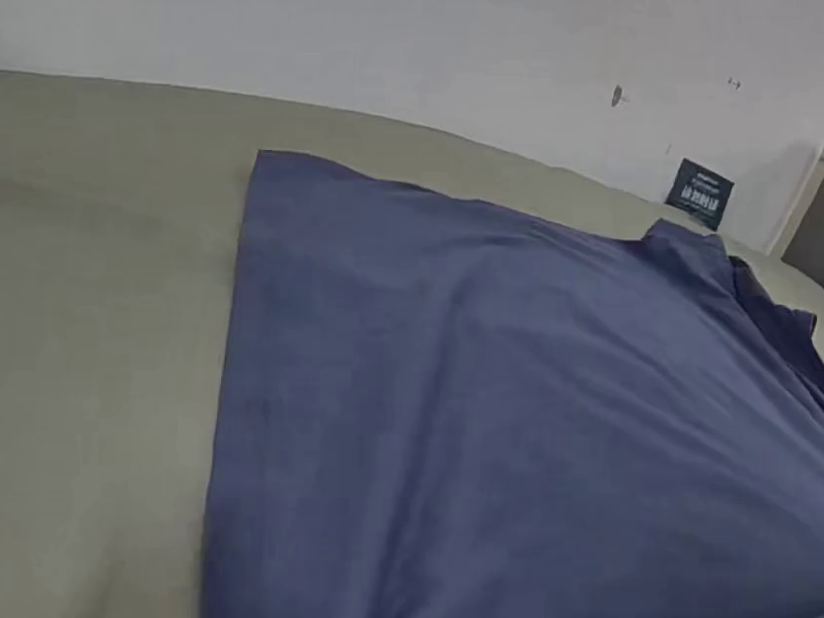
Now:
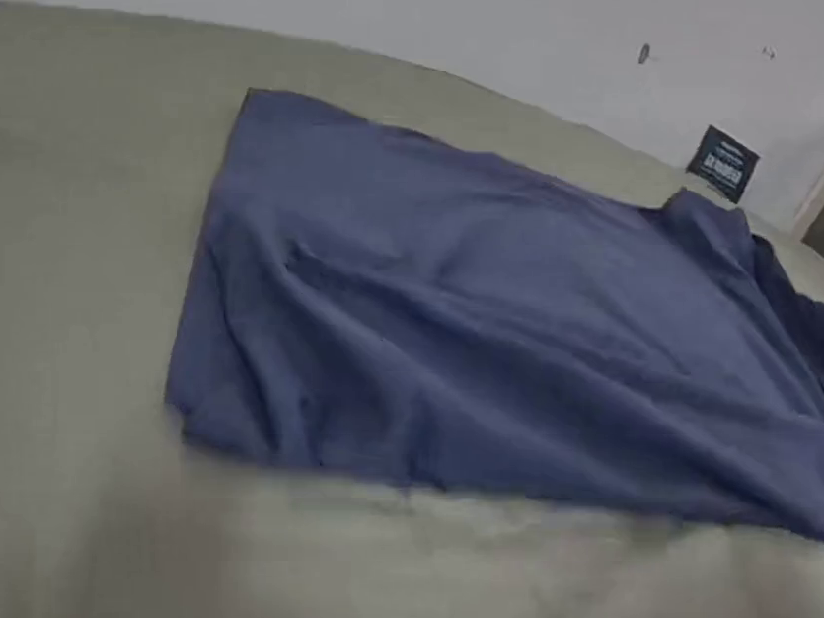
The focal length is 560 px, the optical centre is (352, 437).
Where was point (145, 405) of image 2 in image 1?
[203, 417]
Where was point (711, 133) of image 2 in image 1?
[686, 166]
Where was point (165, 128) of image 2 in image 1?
[186, 187]
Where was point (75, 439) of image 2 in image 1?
[144, 445]
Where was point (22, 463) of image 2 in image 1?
[98, 465]
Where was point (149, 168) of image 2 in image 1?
[177, 222]
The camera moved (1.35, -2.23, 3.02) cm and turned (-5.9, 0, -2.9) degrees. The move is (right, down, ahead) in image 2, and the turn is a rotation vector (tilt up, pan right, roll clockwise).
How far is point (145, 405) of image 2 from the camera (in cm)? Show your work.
In image 1: (203, 417)
Lens distortion: too large to triangulate
Estimated depth ≈ 18.7 cm
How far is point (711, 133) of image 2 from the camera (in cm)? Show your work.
In image 1: (686, 166)
Lens distortion: too large to triangulate
Estimated depth ≈ 91.3 cm
